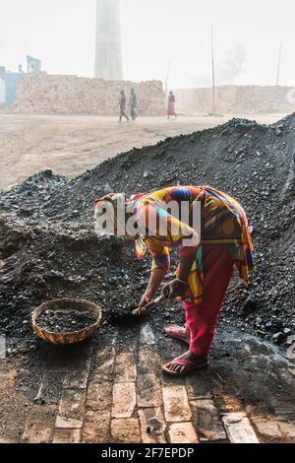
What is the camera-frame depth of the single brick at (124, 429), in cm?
244.7
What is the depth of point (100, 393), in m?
2.77
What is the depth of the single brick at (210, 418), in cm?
252.5
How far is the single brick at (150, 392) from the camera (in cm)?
281.1
